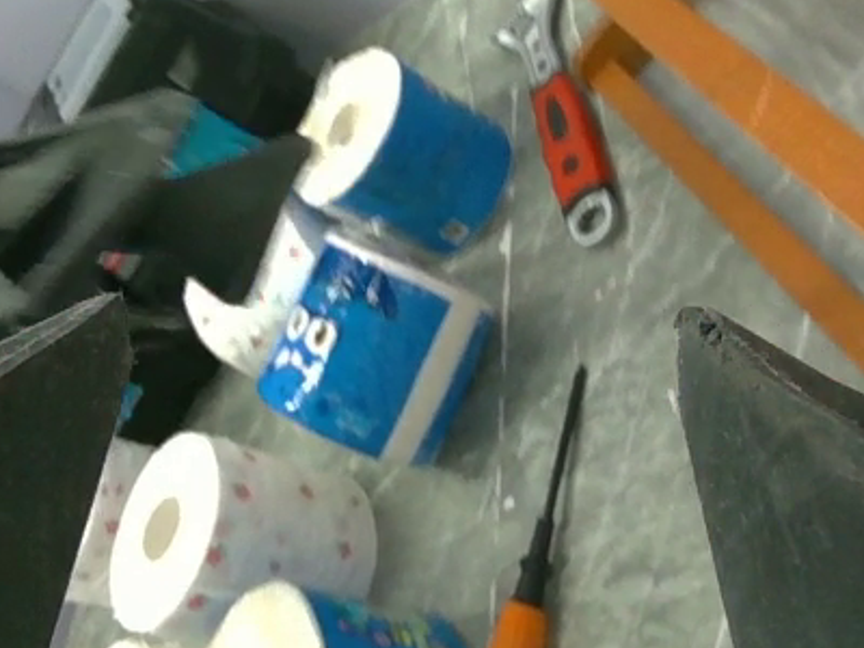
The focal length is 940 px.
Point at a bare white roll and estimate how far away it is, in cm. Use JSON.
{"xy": [240, 519], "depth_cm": 50.8}
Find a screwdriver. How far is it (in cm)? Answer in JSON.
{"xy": [519, 638], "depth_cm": 43.7}
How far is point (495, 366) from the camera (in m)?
0.55
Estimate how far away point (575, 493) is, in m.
0.47
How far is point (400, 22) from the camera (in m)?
0.81
